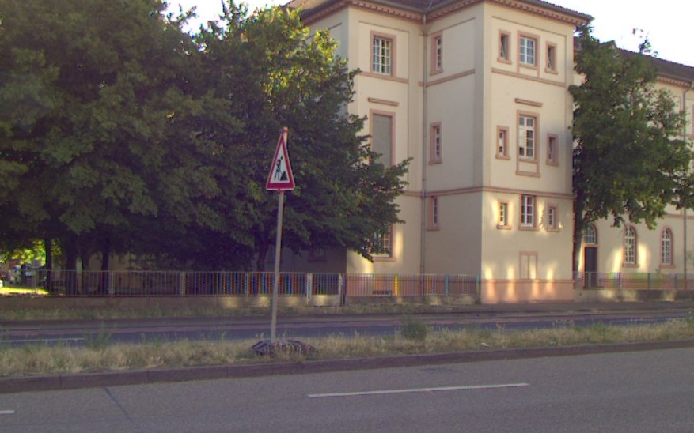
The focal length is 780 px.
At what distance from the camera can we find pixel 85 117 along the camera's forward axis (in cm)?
2193

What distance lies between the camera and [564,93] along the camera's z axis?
37.2 metres

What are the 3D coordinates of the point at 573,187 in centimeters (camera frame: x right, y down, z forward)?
(1102, -131, 3902)

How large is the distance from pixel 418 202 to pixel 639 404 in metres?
28.3

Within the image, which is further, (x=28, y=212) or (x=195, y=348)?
(x=28, y=212)

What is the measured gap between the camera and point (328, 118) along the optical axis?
28.3 meters

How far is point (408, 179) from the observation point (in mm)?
36245

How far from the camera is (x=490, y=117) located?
34231 mm

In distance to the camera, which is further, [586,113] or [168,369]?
[586,113]

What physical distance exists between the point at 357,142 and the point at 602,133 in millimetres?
10935

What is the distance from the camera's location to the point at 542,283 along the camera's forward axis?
35.6 m

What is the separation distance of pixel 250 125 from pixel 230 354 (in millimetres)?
17401

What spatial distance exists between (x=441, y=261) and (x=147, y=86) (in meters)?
15.8

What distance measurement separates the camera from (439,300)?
1130 inches

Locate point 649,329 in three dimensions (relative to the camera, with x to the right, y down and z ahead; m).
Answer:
(5.58, 2.04, 14.74)

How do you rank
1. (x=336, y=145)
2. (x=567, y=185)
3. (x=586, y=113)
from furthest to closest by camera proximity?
(x=567, y=185), (x=586, y=113), (x=336, y=145)

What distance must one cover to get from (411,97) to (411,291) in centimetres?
960

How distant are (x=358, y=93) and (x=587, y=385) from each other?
2660 cm

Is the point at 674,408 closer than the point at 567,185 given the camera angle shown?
Yes

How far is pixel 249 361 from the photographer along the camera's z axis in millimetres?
9686

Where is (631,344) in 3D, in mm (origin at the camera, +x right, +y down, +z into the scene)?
(4930, 2145, 13816)

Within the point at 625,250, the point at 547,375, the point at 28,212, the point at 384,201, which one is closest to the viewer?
the point at 547,375

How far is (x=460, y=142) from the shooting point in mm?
34653
